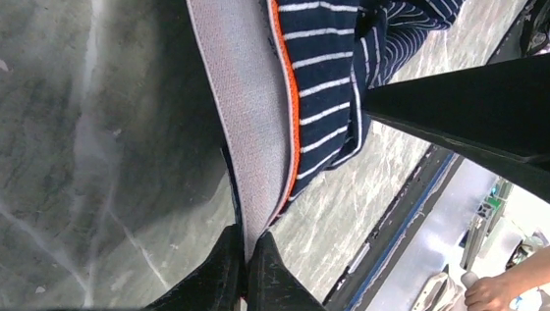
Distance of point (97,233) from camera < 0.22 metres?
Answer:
Yes.
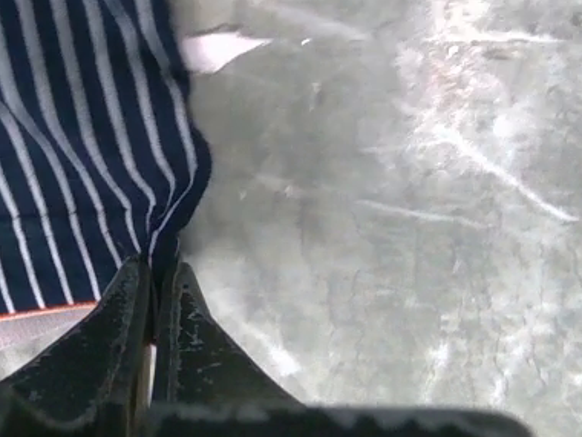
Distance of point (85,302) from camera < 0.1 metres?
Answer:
No.
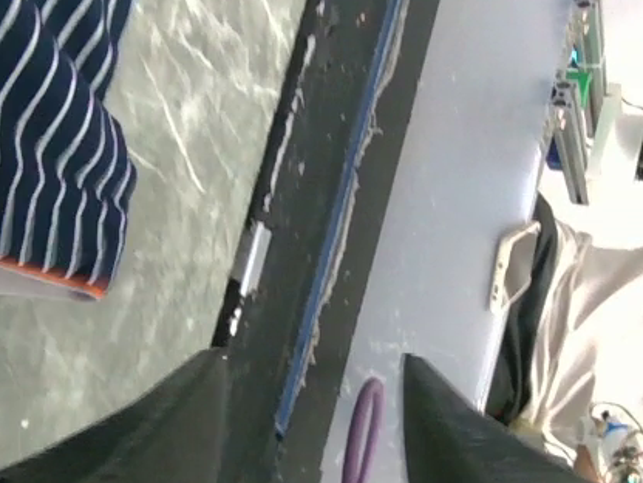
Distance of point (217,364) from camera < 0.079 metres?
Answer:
No.
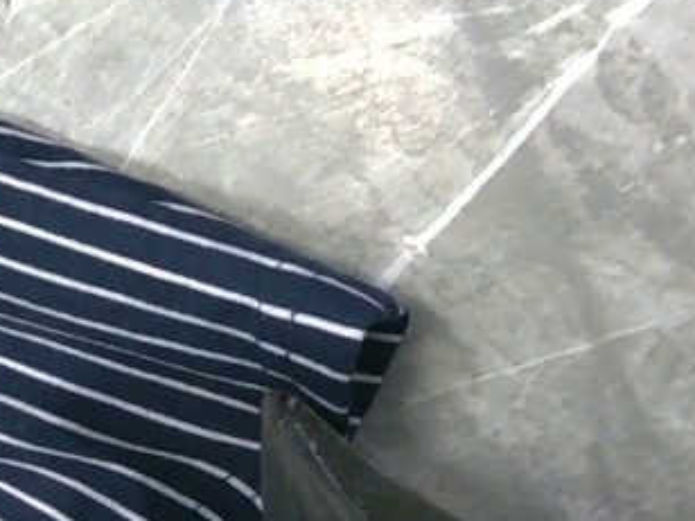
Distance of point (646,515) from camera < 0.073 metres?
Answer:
No.
